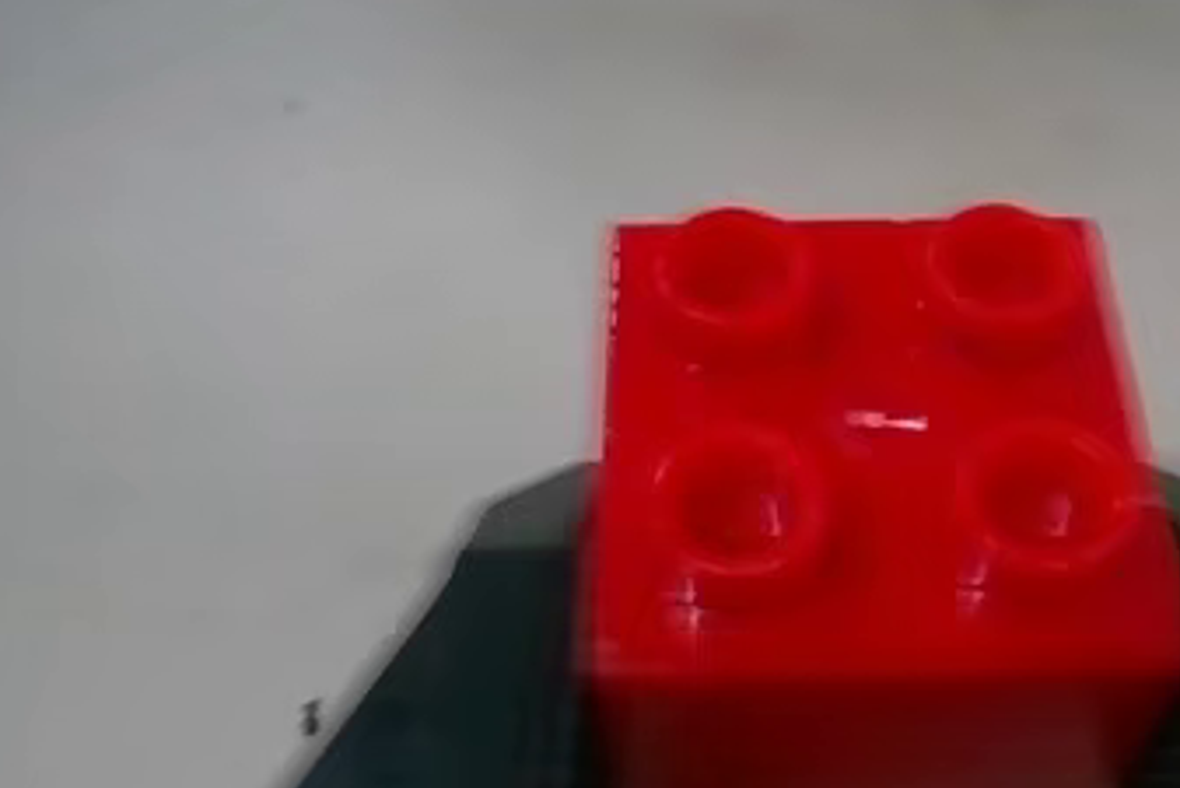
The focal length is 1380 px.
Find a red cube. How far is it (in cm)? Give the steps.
Position in the image: (891, 632)
Edge pixels: (592, 553), (1169, 546)
Apparent size = √((1169 − 592)² + (553 − 546)²) = 577 px
Physical size ≈ 3.1 cm
Depth = focal length × physical size ÷ apparent size = 1380 × 3.1 ÷ 577 = 7.4 cm
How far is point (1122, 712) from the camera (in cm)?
7.3
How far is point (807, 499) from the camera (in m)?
0.070
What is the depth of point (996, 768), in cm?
7.9
